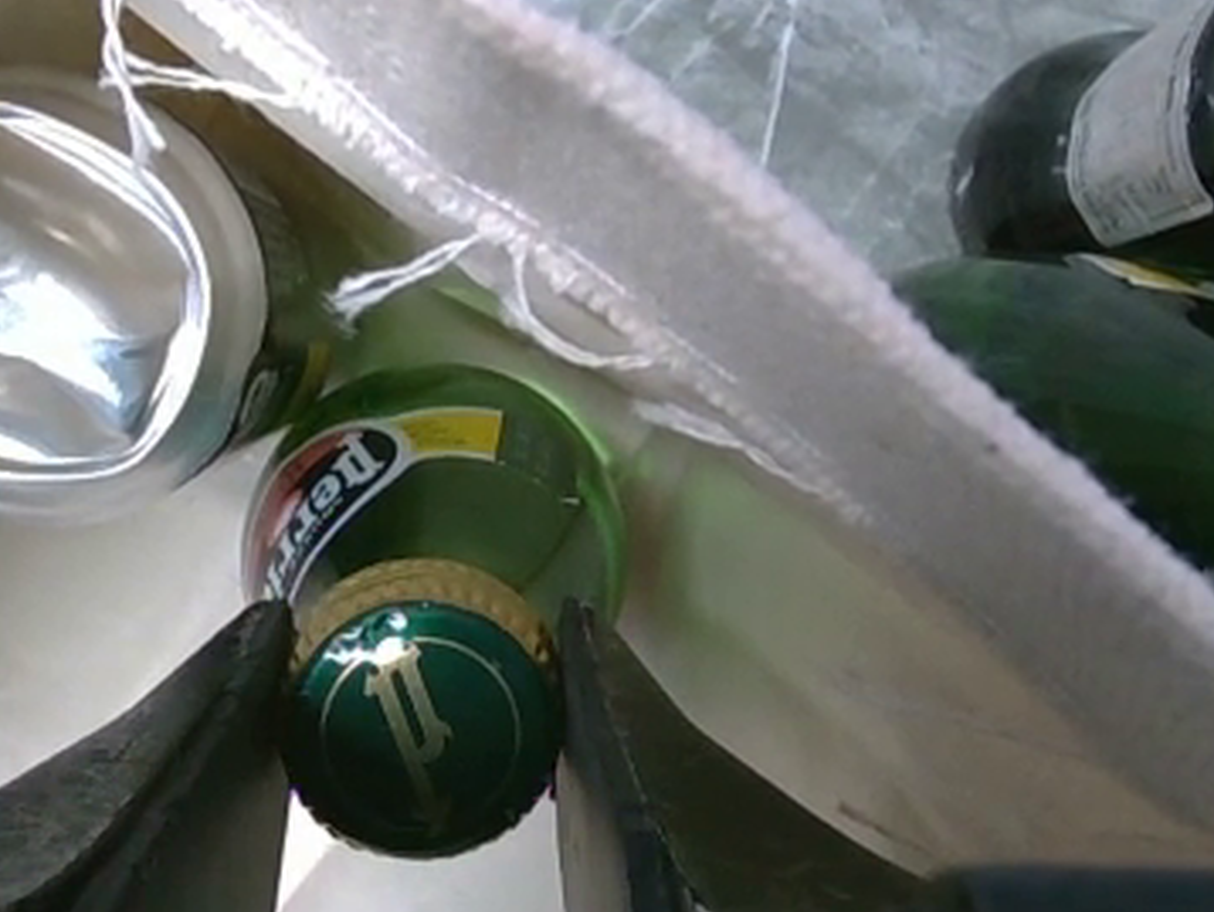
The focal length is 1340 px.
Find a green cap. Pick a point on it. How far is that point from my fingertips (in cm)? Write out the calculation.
Where the fingertips would meet: pixel (421, 635), depth ≈ 14.9 cm
Green cap: pixel (425, 696), depth ≈ 12.8 cm
Ahead = object depth - fingertip depth = 12.8 - 14.9 = -2.1 cm
Right of the fingertips ≈ 0.1 cm
Down from the fingertips ≈ 0.3 cm
Total distance = √(ahead² + right² + down²) = √((-2.1)² + 0.1² + 0.3²) = 2.1 cm
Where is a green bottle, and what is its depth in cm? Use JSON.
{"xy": [432, 510], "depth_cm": 18.0}
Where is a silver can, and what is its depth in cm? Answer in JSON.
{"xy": [62, 323], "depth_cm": 15.6}
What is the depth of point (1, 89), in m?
0.16
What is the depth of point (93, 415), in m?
0.16
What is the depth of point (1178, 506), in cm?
16.7
